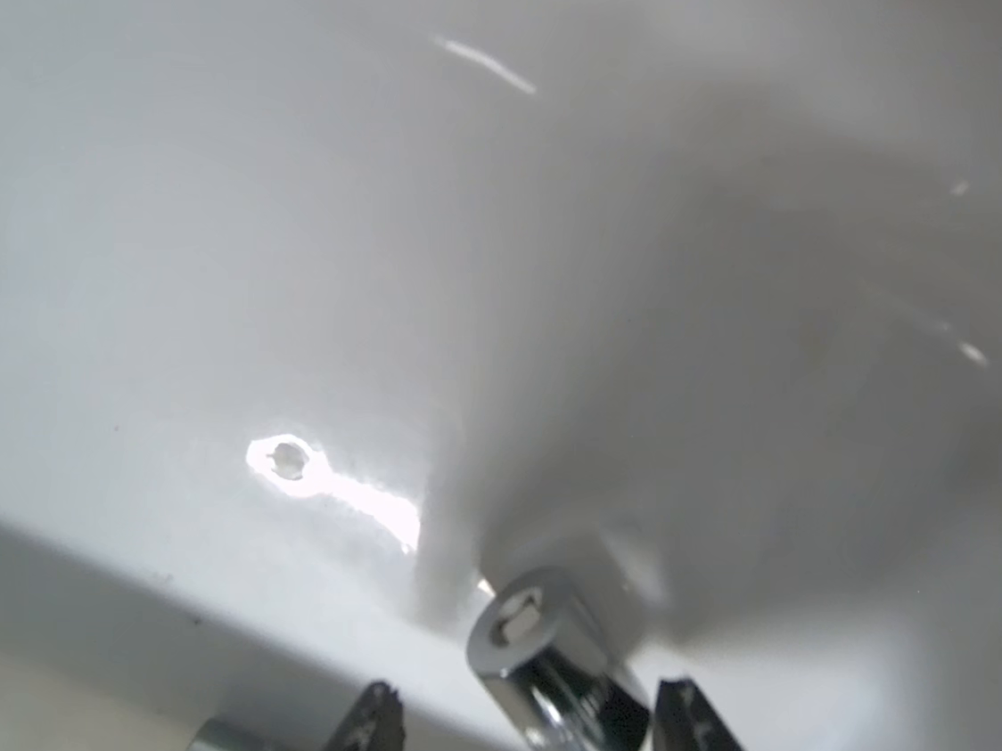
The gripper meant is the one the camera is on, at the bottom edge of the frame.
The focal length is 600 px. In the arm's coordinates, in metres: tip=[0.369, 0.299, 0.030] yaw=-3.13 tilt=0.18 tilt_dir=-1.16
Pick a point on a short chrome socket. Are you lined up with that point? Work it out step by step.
Short chrome socket: pixel (556, 684)
Going straight down, the gripper lands at: (510, 712)
Gap right in the image ~ 0.007 m
Gap up in the image ~ 0.006 m
Image right, in the arm's axes = (cos(yaw), sin(yaw)) = (cos(-3.13), sin(-3.13)) = (-1.000, -0.012)
Image up, in the arm's axes = (-sin(yaw), cos(yaw)) = (0.012, -1.000)
Move = gap right * image right + gap up * image up = 0.007 * (-1.000, -0.012) + 0.006 * (0.012, -1.000) = (-0.007, -0.006) m
New position = tip + move = (0.369, 0.299) + (-0.007, -0.006) = (0.362, 0.293) m
Distance to move = sqrt((-0.007)**2 + (-0.006)**2) = 0.009 m
Lined up (within 0.02 m)? 0.009 < 0.02, so yes
